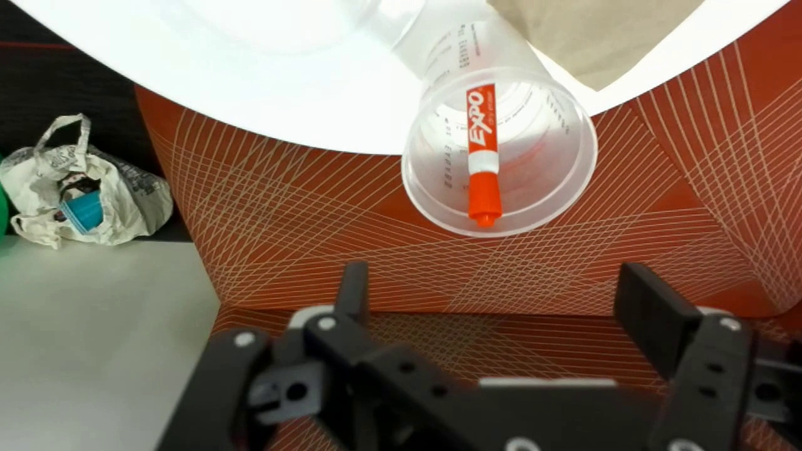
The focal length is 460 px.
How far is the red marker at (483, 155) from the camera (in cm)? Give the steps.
Actual span ~ 1.6 cm
Edge pixels: (468, 157), (498, 155)
Apparent span = sqrt((498 - 468)**2 + (157 - 155)**2) = 30 px
Distance from the camera = focal length * actual span / apparent span = 460 * 1.6 / 30 = 24.5 cm
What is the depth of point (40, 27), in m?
1.010
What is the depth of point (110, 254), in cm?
121.9
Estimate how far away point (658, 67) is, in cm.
30.7
